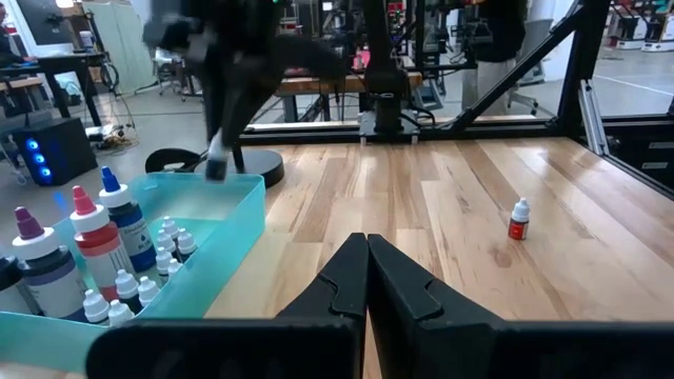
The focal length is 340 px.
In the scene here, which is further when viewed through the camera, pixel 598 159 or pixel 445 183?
pixel 598 159

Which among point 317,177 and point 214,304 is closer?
point 214,304

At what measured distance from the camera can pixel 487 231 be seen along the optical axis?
1.349ft

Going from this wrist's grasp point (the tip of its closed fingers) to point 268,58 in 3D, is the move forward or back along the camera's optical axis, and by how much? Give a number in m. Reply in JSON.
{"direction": "forward", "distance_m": 0.157}

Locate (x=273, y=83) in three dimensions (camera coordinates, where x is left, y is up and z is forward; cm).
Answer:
(5.5, 9.1, 28.5)

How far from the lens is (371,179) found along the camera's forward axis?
57.1 cm

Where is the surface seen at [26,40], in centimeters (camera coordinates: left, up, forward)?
(239.4, 116.6, 258.9)

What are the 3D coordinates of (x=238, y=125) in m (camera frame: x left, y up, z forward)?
(0.089, 0.059, 0.301)

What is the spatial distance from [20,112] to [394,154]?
371.0 centimetres

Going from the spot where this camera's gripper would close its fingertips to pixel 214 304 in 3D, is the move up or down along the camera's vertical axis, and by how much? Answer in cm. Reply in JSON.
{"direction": "down", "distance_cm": 8.9}

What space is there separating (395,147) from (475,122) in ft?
0.662

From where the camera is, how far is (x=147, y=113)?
437.7 centimetres

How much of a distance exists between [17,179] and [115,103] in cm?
181.2

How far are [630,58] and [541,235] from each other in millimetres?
6207

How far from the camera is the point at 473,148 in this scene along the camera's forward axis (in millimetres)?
668

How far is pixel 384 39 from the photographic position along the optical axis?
24.15 inches

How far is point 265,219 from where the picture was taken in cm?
47.5

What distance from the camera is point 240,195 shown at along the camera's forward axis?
1.519ft

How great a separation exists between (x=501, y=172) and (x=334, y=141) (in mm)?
357

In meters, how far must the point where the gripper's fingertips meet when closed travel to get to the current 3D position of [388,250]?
0.020

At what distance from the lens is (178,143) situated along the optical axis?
3.297 m

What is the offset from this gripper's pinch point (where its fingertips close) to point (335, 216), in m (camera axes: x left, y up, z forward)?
(0.016, -0.013, 0.358)

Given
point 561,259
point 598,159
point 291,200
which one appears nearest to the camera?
point 561,259

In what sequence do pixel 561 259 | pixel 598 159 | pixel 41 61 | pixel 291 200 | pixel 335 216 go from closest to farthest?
pixel 561 259 < pixel 335 216 < pixel 291 200 < pixel 598 159 < pixel 41 61

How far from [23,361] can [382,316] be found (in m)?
0.353

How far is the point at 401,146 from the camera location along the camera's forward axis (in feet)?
2.327

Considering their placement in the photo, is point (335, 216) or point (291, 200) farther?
point (291, 200)
